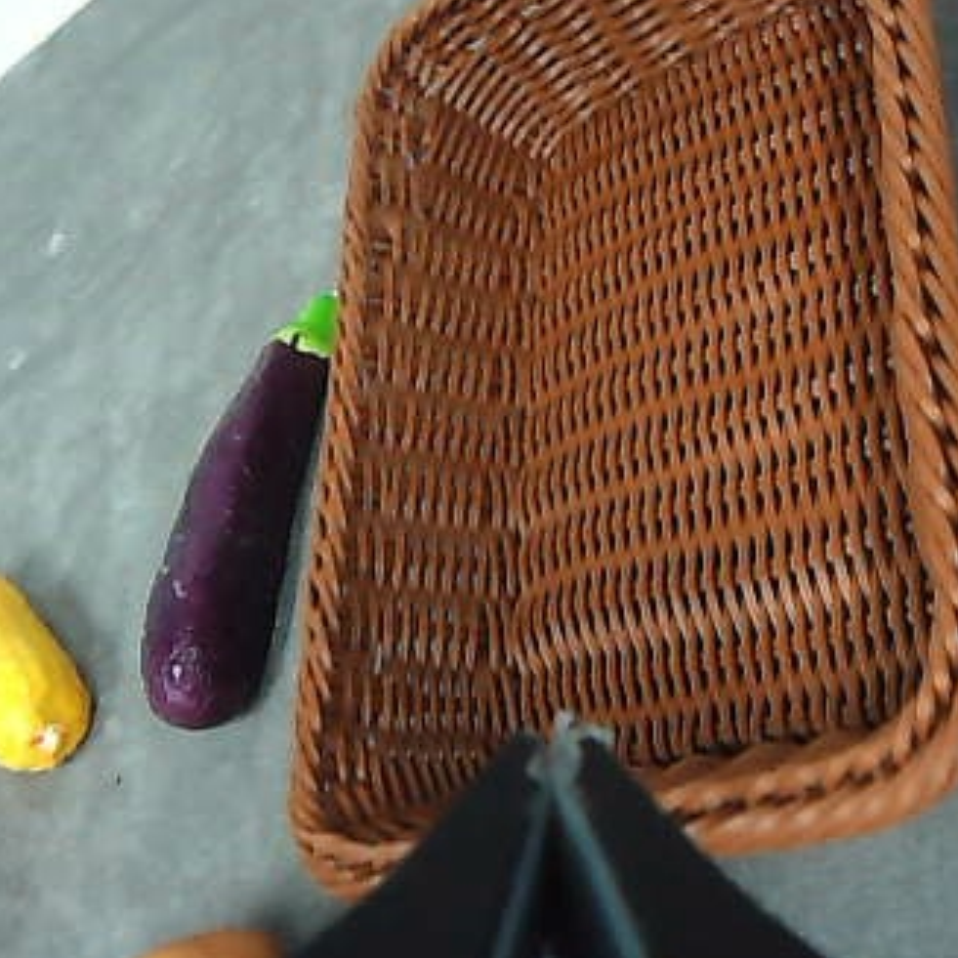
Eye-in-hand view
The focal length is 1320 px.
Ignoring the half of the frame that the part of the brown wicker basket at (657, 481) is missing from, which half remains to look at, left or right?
Right
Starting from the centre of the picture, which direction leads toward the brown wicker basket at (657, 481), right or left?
Right
